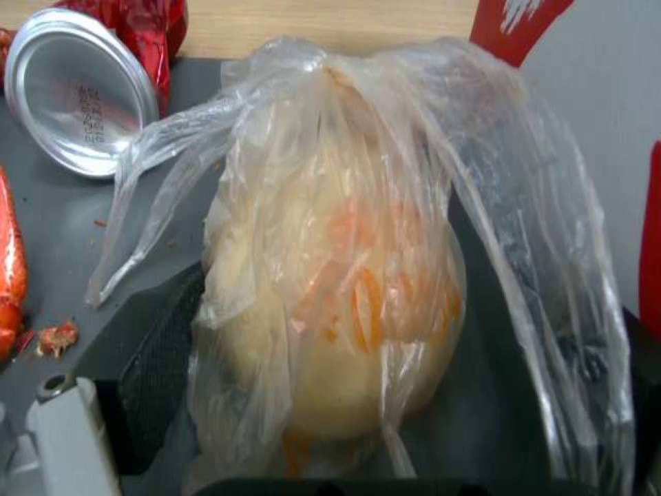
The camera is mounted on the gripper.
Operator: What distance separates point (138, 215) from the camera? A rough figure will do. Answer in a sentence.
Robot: The camera is 6in from point (138, 215).
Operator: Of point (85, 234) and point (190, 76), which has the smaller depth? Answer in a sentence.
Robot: I'd say point (85, 234).
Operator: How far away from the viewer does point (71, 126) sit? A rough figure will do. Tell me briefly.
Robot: About 5in.
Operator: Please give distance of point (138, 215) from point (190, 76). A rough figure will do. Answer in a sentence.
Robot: I get 5in.
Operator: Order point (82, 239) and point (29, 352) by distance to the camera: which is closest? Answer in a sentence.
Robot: The nearer one is point (29, 352).
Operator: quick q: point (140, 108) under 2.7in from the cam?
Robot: no
